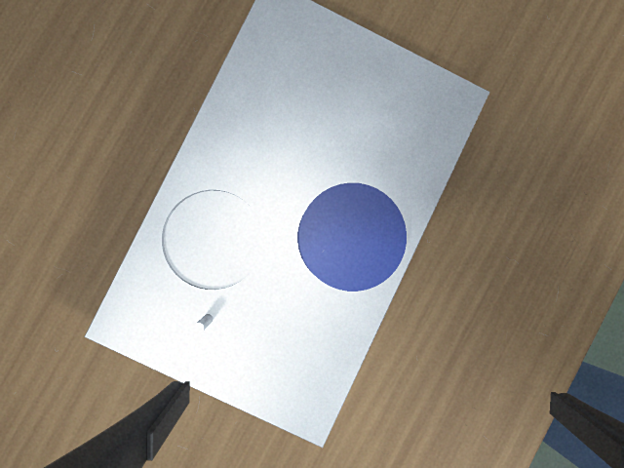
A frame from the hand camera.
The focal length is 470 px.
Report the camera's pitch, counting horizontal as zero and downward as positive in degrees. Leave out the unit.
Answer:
86
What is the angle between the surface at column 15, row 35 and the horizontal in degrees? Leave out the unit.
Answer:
0
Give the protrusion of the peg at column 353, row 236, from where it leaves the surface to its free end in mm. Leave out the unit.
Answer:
21
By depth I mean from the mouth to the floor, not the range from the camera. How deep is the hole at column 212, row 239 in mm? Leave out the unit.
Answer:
5
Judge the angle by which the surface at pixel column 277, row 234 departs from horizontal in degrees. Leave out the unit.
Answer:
0
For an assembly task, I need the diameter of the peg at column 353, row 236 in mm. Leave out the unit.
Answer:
51
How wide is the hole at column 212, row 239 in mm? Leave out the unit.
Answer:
51
